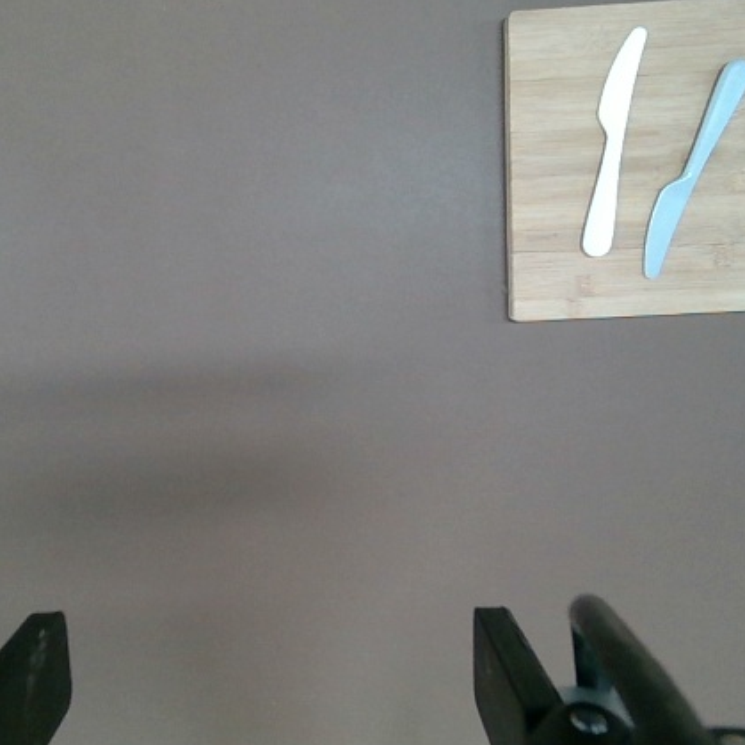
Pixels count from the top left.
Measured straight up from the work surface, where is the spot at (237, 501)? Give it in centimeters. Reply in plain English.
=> Measured up from the work surface, the spot at (237, 501) is at 0.0 cm.
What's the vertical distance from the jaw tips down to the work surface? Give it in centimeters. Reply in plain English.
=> To bring its tips level with the work surface, the hand must descend 41.7 cm.
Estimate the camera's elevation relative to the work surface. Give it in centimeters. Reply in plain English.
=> The camera is 56.9 cm above the work surface.
